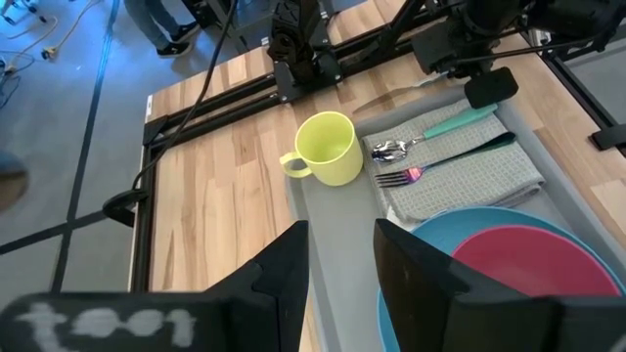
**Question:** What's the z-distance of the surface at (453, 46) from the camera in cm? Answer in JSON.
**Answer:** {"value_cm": 40.9}

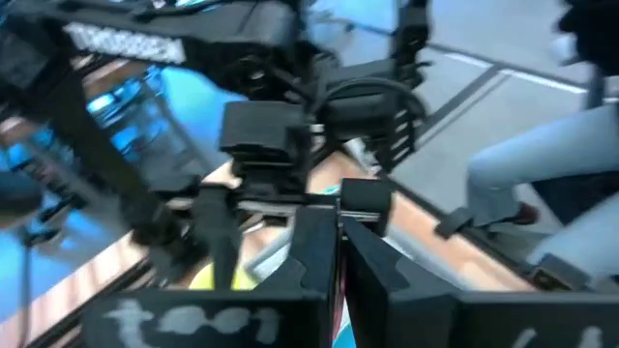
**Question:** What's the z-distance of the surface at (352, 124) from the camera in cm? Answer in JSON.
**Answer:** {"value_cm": 27.5}

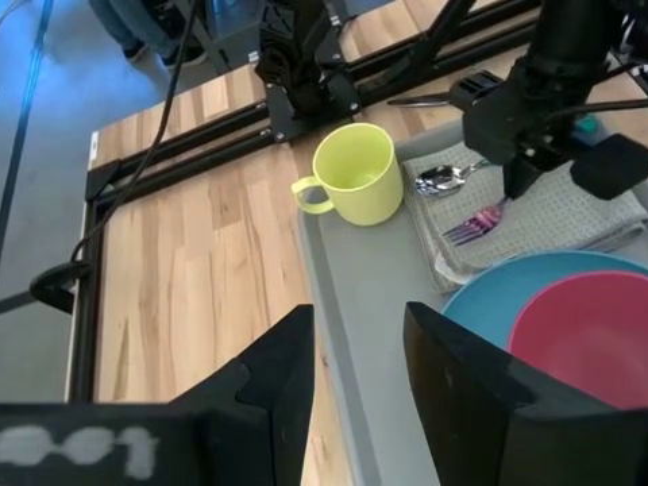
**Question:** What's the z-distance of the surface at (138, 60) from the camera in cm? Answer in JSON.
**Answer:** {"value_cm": 267.0}

